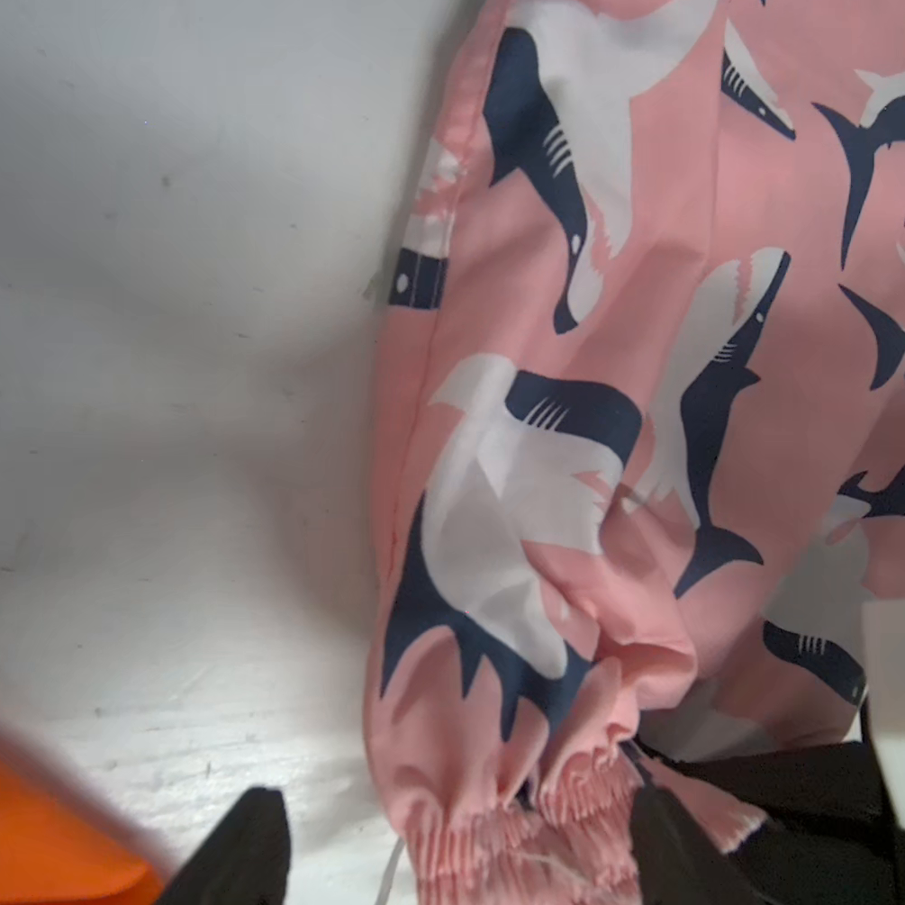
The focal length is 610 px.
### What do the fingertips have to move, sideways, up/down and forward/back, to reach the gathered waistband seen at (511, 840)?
To get to the gathered waistband seen at (511, 840): 1.0 cm to the right, 4.9 cm down and 2.8 cm forward.

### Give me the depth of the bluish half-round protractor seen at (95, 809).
I can't tell, because I don't see any bluish half-round protractor.

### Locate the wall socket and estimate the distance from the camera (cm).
The camera can't see the wall socket from here.

